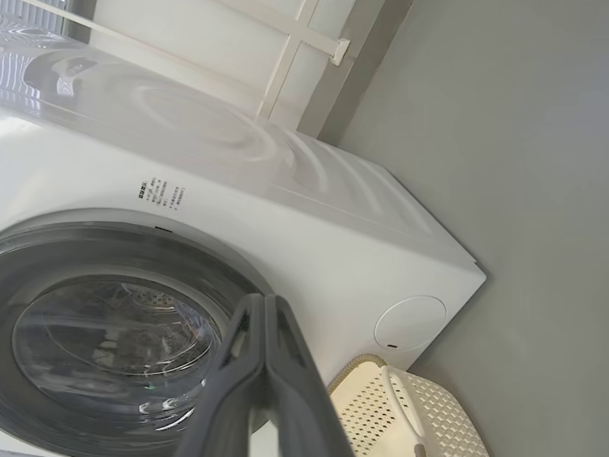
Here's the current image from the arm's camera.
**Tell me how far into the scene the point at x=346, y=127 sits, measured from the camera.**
Around 121.6 cm.

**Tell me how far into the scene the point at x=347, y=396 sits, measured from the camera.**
Around 62.4 cm.

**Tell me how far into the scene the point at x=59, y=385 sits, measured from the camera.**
Around 55.2 cm.

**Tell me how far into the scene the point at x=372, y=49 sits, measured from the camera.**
Around 113.6 cm.

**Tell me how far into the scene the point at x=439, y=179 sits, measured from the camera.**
Around 76.3 cm.

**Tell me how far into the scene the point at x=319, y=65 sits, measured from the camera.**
Around 123.8 cm.

